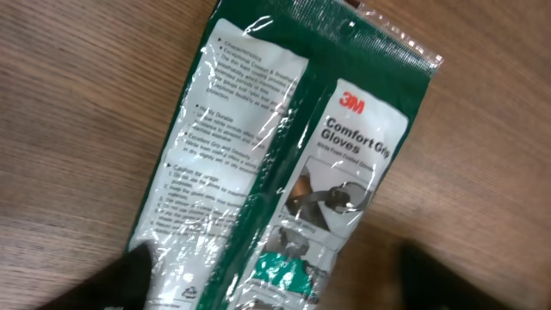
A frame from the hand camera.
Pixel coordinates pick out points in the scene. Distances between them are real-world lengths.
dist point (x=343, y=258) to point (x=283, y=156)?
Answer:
My estimate is 3.8 in.
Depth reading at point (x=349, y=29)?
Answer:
That's 6.2 in.
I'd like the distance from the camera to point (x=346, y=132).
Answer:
Estimated at 6.4 in.
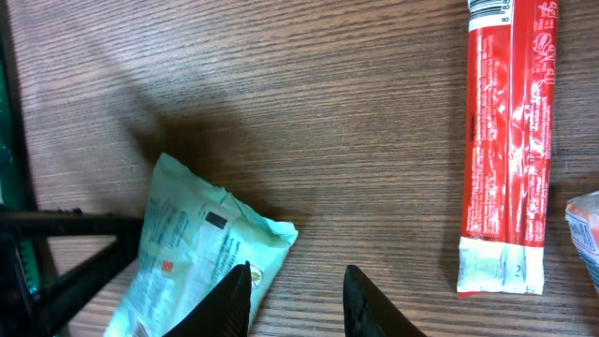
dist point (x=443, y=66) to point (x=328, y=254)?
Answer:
My estimate is 4.0 in.
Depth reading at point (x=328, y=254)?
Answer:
That's 6.0 in.
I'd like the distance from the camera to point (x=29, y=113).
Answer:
Estimated at 8.1 in.
